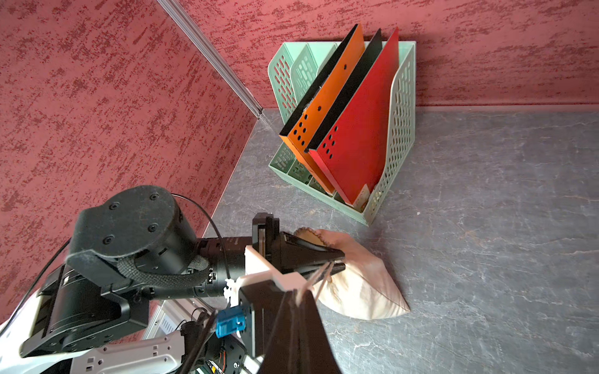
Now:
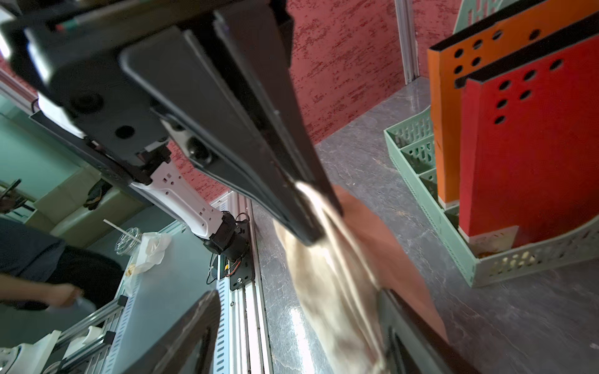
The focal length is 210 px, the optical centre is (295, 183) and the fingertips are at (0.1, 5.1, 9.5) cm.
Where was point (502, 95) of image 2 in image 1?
[326, 148]
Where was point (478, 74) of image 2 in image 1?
[311, 143]
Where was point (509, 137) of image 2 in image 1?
[338, 158]
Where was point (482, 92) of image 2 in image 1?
[318, 152]
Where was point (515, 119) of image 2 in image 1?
[336, 152]
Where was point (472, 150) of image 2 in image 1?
[328, 171]
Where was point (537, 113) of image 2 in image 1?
[341, 145]
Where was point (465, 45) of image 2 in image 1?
[296, 127]
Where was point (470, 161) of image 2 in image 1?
[330, 176]
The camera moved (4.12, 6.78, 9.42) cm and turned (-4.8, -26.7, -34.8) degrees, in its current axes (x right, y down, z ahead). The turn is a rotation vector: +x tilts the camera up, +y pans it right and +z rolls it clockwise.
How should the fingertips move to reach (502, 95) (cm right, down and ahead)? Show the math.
Same point in image 1: (326, 148)
Lens distortion: small
Without the rotation = (326, 148) rotated by (4.8, 26.7, 34.8) degrees = (463, 185)
Shift in y = 185 − 95 = 90 px
Pixels from centre = 185 − 183 = 2 px
Depth = (focal length × move down − pixels from centre × move ahead) ÷ shift = (210 × 6.78 − 2 × 9.42) ÷ 90 = (1423.8 − 18.84) ÷ 90 = 1404.96 ÷ 90 = 15.6 cm
Right of the camera ≈ 15.4 cm
Down from the camera ≈ -6.0 cm
From the fingertips = (right, down, depth) − fingertips = (15.4, -6.0, 15.6) − (0.1, 5.1, 9.5) = (15.3, -11.1, 6.1) cm
Between the fingers? no
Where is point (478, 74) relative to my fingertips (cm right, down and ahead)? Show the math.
Same point in image 1: (311, 143)
Lens distortion: small
Without the rotation = (311, 143) rotated by (4.8, 26.7, 34.8) degrees = (448, 169)
Shift in y = 169 − 74 = 95 px
Pixels from centre = 169 − 183 = -14 px
Depth = (focal length × move down − pixels from centre × move ahead) ÷ shift = (210 × 6.78 − (-14) × 9.42) ÷ 95 = (1423.8 − (-131.88)) ÷ 95 = 1555.68 ÷ 95 = 16.4 cm
Right of the camera ≈ 14.3 cm
Down from the camera ≈ -7.9 cm
From the fingertips = (right, down, depth) − fingertips = (14.3, -7.9, 16.4) − (0.1, 5.1, 9.5) = (14.2, -13.0, 6.9) cm
Between the fingers? no
